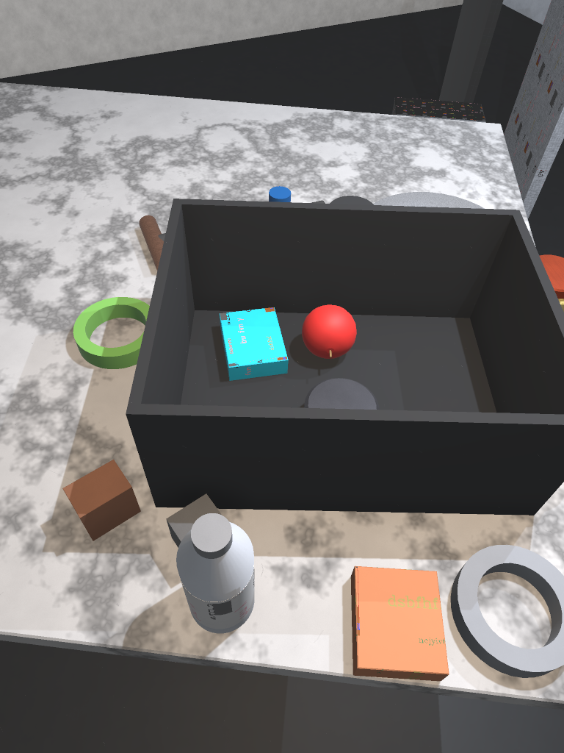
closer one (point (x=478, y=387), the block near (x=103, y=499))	the block near (x=103, y=499)
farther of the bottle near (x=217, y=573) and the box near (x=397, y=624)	the box
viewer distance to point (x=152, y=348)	499 mm
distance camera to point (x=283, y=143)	1054 mm
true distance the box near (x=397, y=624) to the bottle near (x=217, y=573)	180 mm
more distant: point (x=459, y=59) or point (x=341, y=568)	point (x=459, y=59)
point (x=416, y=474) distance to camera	528 mm
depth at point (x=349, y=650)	506 mm
